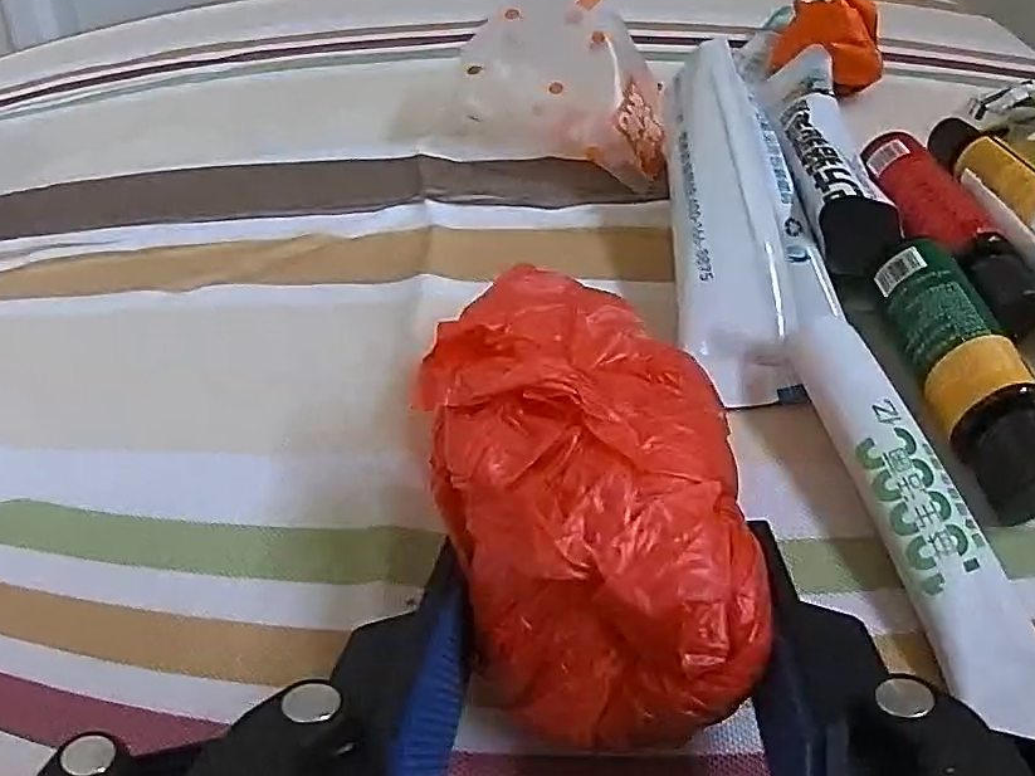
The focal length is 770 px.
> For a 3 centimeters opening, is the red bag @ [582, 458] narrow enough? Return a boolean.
False
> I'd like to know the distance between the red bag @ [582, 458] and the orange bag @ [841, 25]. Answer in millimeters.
I'd say 226 millimeters.
